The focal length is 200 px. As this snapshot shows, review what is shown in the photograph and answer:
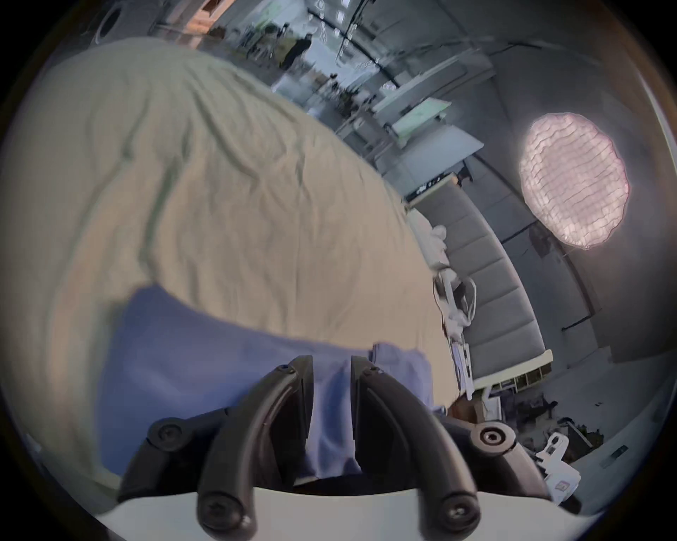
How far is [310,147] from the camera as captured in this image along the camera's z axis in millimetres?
486

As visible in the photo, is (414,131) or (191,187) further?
(414,131)

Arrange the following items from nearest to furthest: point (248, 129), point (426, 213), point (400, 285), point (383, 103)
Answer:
1. point (248, 129)
2. point (400, 285)
3. point (426, 213)
4. point (383, 103)

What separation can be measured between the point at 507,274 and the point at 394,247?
0.622 m

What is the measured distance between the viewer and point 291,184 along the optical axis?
32.3 centimetres

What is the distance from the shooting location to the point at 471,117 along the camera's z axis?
14.402 feet

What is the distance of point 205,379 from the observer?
0.109 meters

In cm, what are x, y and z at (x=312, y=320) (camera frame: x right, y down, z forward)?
(-2.9, 5.6, 22.3)

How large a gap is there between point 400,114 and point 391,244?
5970 millimetres

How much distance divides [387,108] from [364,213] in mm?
5900

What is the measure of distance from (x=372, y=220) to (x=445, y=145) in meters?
3.174

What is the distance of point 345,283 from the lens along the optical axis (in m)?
0.304

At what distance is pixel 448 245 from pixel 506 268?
1.120ft

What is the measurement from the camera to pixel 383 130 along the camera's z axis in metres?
2.651

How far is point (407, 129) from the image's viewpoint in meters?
3.080

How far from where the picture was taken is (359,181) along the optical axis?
65.0cm

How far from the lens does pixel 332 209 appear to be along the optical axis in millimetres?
391

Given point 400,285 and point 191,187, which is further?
point 400,285

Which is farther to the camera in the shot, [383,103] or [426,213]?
[383,103]

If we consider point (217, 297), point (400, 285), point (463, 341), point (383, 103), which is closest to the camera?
point (217, 297)

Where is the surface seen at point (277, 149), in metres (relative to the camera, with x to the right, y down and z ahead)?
(-0.125, -0.249, 0.348)

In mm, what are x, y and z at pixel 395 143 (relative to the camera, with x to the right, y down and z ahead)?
(1014, -2314, 3046)

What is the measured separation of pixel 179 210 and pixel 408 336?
0.422 metres
